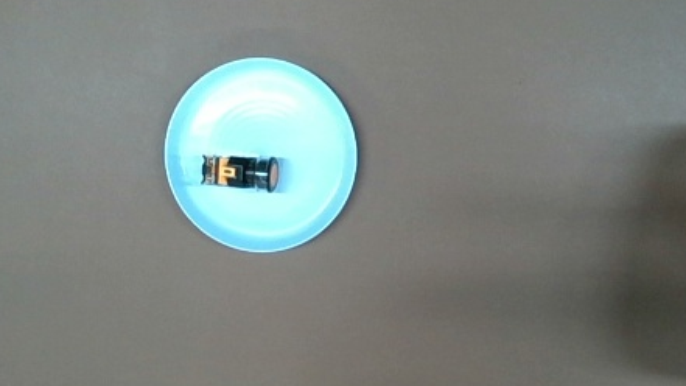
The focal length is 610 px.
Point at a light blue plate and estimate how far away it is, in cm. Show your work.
Location: (262, 108)
Endpoints: (260, 58), (260, 251)
Size in pixels = 251 - 58 = 193 px
Actual size: about 18.5 cm
Distance from the camera = focal length * actual size / size in pixels = 610 * 18.5 / 193 = 58.5 cm
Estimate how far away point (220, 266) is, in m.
0.615
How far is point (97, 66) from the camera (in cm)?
58.9
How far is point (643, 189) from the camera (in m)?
0.590
